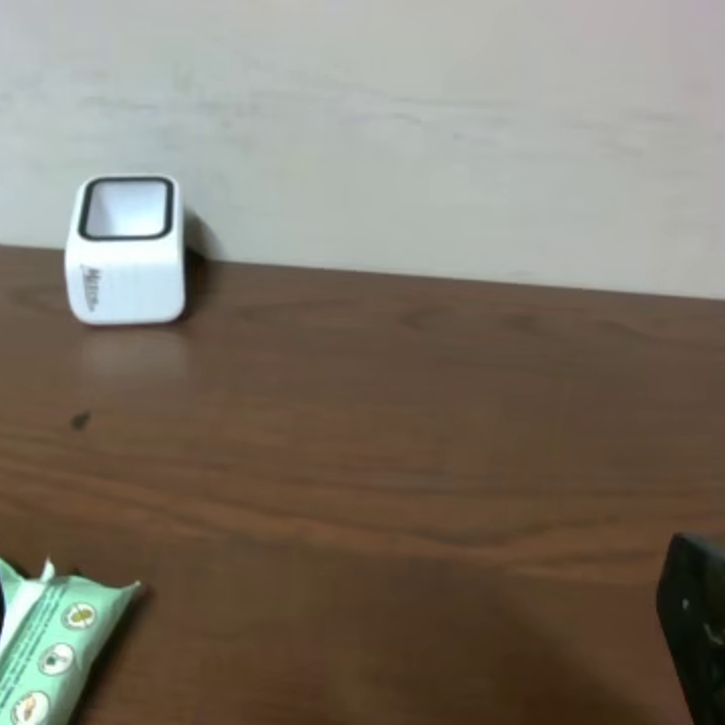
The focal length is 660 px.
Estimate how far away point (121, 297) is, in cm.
49.7
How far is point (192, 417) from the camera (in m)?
0.413
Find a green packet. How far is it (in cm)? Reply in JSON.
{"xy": [63, 615], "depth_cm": 25.4}
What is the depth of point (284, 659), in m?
0.270
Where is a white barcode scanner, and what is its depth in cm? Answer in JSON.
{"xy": [125, 248], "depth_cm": 48.7}
